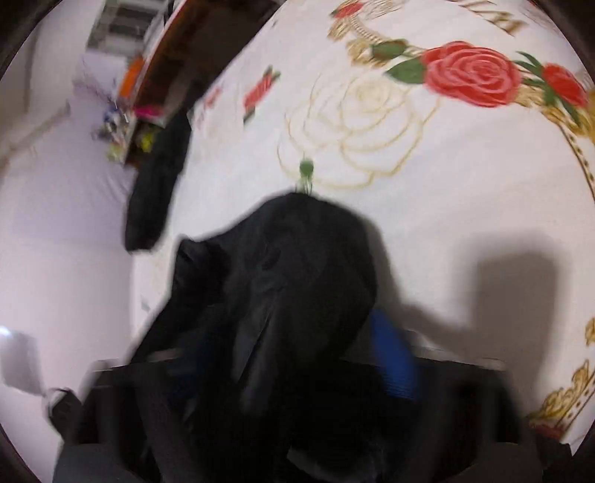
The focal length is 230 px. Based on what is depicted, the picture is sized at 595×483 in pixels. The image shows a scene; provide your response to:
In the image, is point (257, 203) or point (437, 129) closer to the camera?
point (437, 129)

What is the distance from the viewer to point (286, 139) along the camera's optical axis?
26.1cm

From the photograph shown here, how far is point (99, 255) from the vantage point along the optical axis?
1071 mm

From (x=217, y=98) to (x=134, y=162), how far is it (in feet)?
4.399

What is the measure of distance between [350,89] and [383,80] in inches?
1.60

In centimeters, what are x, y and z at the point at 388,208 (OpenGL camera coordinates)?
(6.9, 3.1, -16.0)

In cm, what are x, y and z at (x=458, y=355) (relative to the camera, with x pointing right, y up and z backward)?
(10.4, -6.8, -10.8)

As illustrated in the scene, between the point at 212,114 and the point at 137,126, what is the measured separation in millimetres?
1174

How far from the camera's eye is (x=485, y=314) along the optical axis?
101 millimetres

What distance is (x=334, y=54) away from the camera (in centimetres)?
22.2

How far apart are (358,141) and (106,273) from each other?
61.72 inches

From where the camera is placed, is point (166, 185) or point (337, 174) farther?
point (166, 185)

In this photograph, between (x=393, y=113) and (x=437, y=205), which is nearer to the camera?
(x=437, y=205)

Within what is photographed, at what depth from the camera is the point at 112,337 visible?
994 mm

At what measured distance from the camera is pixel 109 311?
3.389ft

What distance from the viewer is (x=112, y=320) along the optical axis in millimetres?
1030

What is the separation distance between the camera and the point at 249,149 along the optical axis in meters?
0.320
